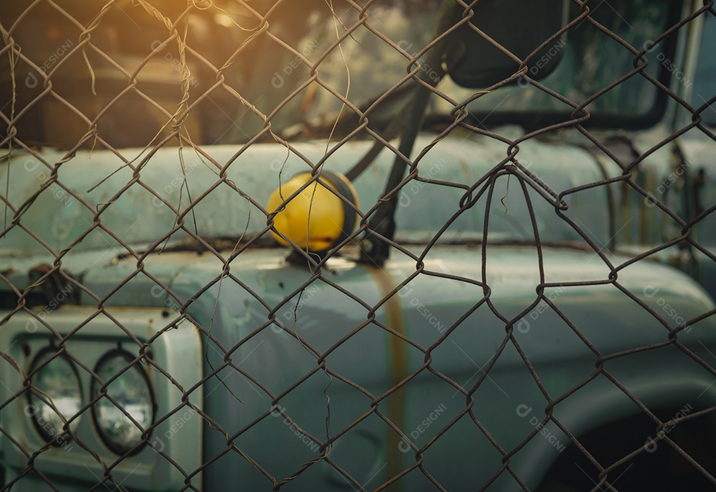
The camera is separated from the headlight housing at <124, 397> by 121.5 cm.
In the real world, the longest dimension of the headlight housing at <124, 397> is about 15.5 cm.
